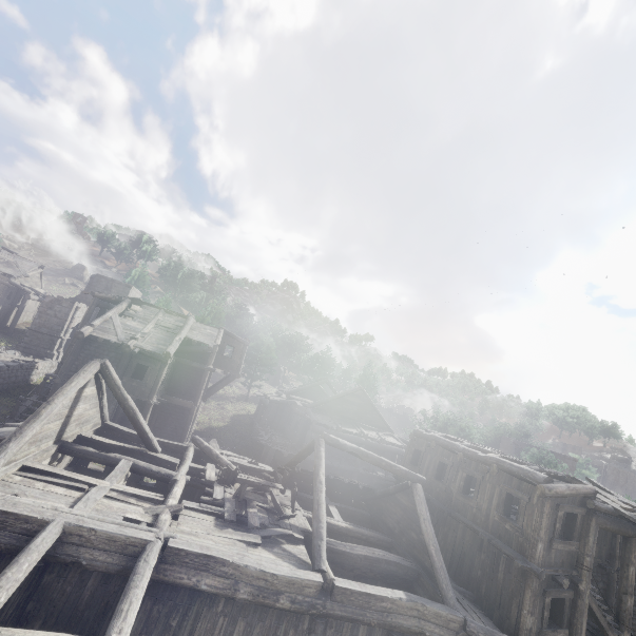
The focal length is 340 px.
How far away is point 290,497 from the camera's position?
13.4m

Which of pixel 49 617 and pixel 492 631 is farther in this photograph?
pixel 492 631

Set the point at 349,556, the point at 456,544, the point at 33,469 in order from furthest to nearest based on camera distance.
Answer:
1. the point at 456,544
2. the point at 349,556
3. the point at 33,469

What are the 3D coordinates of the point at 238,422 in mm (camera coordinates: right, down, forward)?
(-8245, 11092, 35061)

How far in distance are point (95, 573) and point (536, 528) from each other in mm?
13583

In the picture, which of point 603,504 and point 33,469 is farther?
point 603,504

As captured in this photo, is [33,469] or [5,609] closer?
[5,609]

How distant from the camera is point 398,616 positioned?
9.40 m

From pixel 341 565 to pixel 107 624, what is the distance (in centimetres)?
704

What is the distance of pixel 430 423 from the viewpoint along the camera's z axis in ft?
110

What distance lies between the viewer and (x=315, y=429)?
83.6 feet

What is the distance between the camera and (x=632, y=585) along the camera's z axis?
39.6 ft

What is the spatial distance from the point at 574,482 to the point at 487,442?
4005 centimetres

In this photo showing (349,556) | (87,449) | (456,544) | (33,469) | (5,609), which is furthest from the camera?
(456,544)

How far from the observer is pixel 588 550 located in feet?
38.6

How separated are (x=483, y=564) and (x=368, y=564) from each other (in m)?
5.01

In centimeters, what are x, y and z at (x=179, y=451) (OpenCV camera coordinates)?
(-685, 673, 1667)

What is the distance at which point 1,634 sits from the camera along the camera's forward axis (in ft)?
19.0

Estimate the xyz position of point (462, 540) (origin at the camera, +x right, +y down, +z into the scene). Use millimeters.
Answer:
(6225, 9663, 14158)

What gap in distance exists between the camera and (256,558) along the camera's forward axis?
9.34m

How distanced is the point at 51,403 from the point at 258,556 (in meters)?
7.83

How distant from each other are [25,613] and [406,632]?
956 centimetres

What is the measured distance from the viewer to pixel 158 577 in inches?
317
